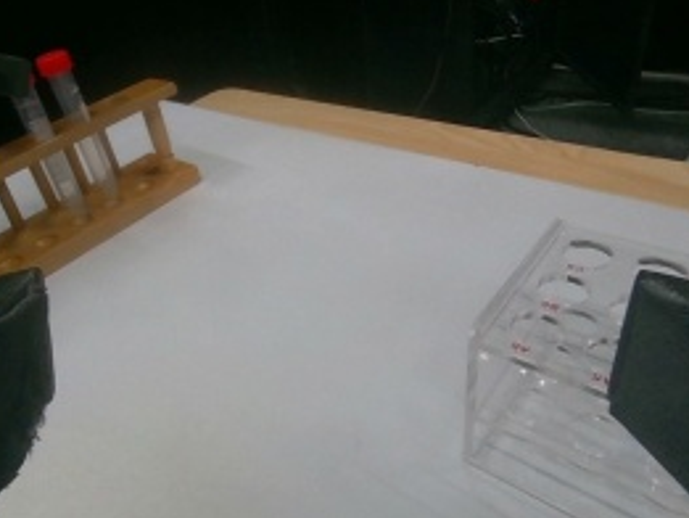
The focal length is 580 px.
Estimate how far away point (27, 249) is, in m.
0.410
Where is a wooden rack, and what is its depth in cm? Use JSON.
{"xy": [43, 239], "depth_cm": 42.1}
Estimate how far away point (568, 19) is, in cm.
182.9
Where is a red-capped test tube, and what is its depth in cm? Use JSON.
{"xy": [56, 64], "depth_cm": 37.5}
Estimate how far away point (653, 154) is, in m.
1.535
